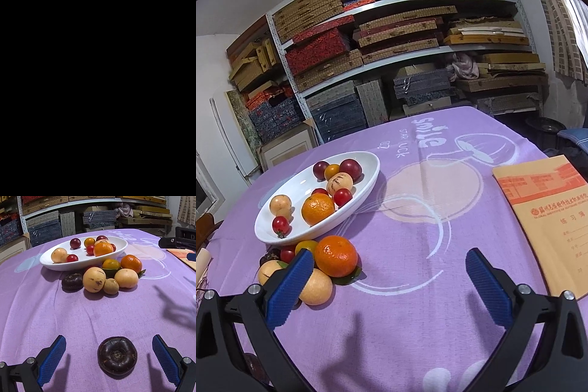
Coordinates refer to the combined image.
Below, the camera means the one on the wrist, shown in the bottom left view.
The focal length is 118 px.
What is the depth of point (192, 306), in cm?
17.9
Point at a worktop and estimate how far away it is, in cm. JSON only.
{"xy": [128, 311], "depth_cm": 18.0}
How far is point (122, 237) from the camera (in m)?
0.488
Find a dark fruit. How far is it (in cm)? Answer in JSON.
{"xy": [117, 355], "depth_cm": 11.4}
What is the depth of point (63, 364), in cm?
12.3
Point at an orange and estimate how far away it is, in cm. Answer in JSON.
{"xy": [131, 263], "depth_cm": 22.1}
